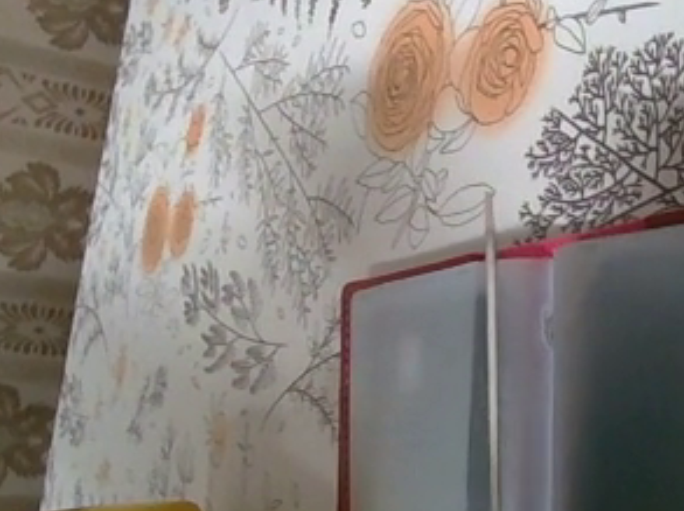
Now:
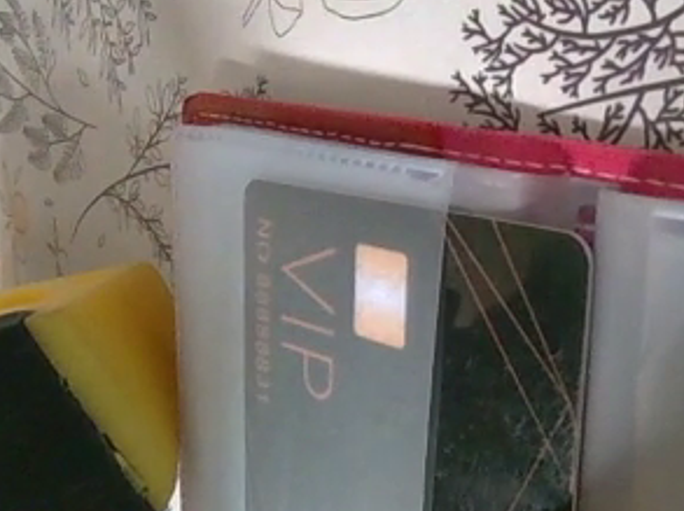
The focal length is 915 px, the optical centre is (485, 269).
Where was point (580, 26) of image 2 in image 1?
[579, 196]
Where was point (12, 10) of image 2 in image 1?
[234, 281]
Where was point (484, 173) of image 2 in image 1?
[521, 270]
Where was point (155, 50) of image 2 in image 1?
[333, 279]
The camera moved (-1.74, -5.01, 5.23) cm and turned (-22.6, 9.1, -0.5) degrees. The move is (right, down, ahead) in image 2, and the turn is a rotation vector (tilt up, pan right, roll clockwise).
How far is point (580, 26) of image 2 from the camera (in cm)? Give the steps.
In image 1: (579, 196)
Lens distortion: small
With the camera's turn undone = (579, 196) rotated by (22.6, -9.1, 0.5) degrees = (436, -200)
Shift in y = -200 - 26 = -226 px
Pixels from centre = -200 - 269 = -469 px
Depth = (focal length * move down - pixels from centre * move ahead) / shift = (915 * (-5.01) - (-469) * 5.23) / (-226) = (-4584.15 - (-2452.87)) / (-226) = -2131.28 / (-226) = 9.4 cm
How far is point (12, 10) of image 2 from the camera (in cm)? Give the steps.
In image 1: (234, 281)
Lens distortion: small
With the camera's turn undone = (234, 281) rotated by (22.6, -9.1, 0.5) degrees = (41, -114)
Shift in y = -114 - 10 = -124 px
Pixels from centre = -114 - 269 = -383 px
Depth = (focal length * move down - pixels from centre * move ahead) / shift = (915 * (-5.01) - (-383) * 5.23) / (-124) = (-4584.15 - (-2003.09)) / (-124) = -2581.06 / (-124) = 20.8 cm
